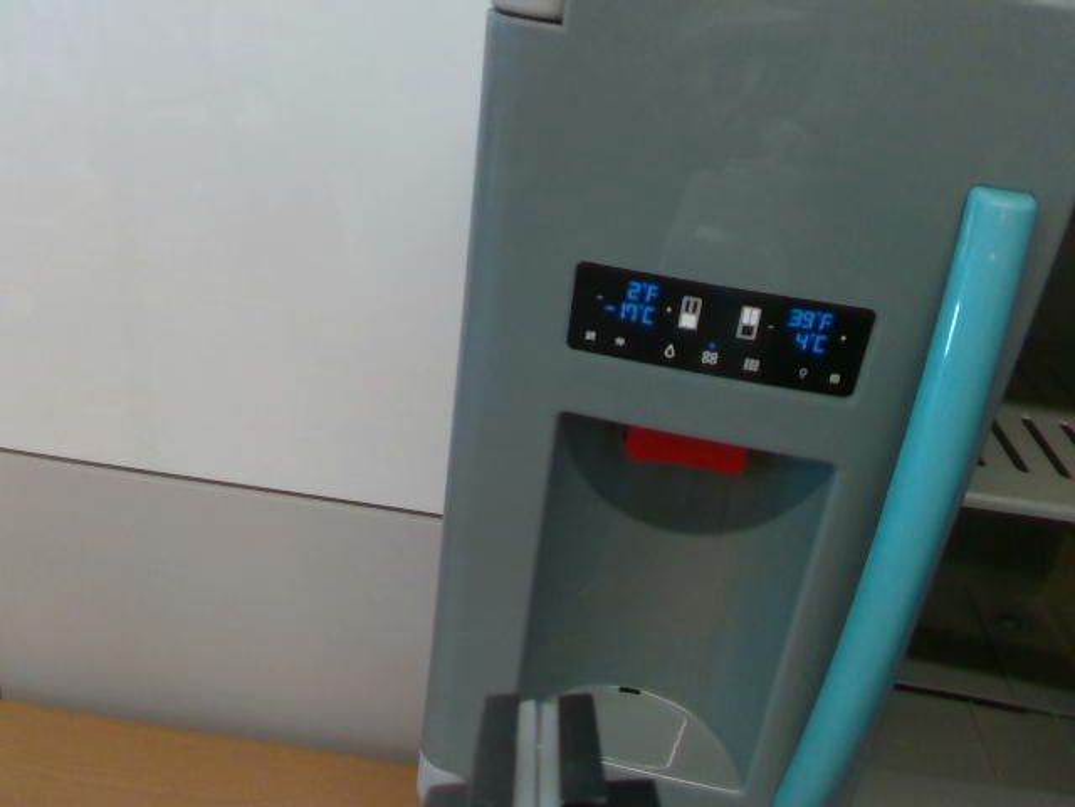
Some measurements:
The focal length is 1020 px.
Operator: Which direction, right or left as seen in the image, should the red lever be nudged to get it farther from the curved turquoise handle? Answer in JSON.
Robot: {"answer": "left"}
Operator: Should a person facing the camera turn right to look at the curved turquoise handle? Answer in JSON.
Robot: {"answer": "no"}
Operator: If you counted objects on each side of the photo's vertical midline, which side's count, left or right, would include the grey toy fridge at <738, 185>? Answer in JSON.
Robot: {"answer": "right"}
